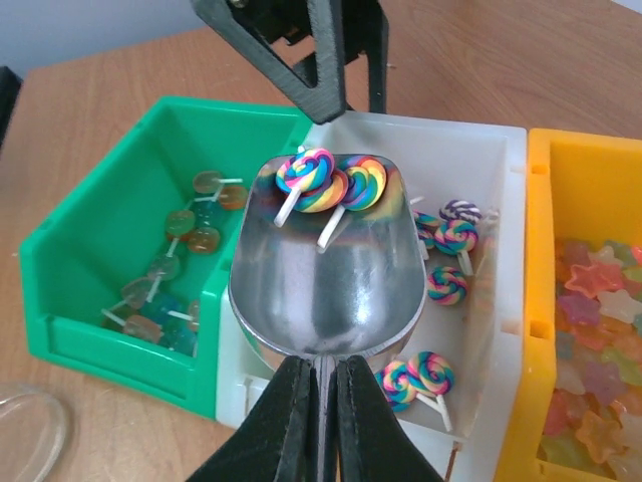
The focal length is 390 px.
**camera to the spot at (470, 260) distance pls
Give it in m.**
The depth is 0.249m.

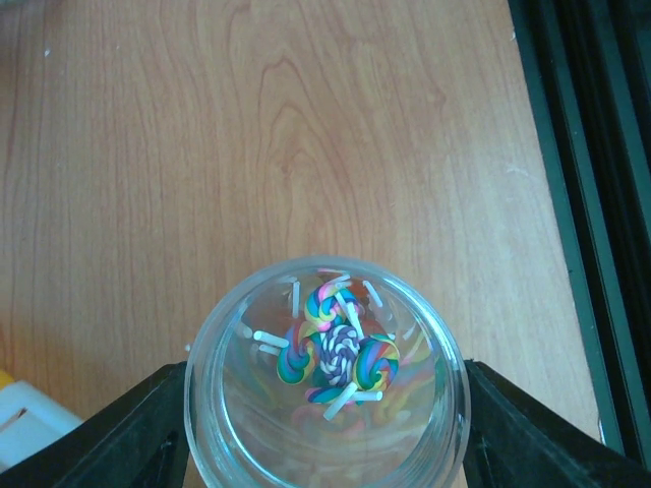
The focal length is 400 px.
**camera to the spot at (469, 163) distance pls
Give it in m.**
The depth is 0.217m.

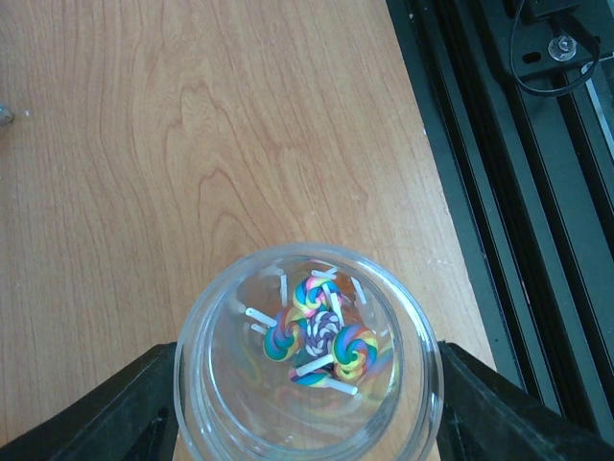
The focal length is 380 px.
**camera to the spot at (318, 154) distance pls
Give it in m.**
The depth is 0.235m.

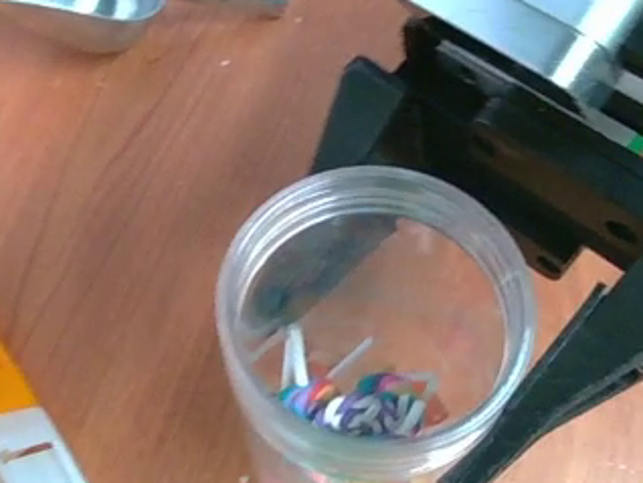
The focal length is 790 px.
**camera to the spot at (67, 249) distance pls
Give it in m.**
The depth is 0.344m.

